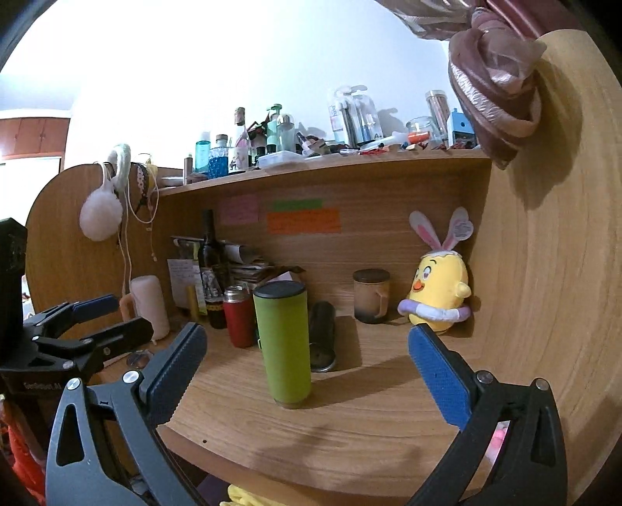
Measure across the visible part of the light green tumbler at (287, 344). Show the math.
True span ≈ 6.3 cm
Edge pixels: (259, 346), (309, 343)
Span in pixels = √((309 − 259)² + (346 − 343)²) = 50 px
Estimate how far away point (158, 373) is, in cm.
6.7
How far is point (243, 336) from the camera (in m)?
0.47
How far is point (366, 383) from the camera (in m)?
0.34
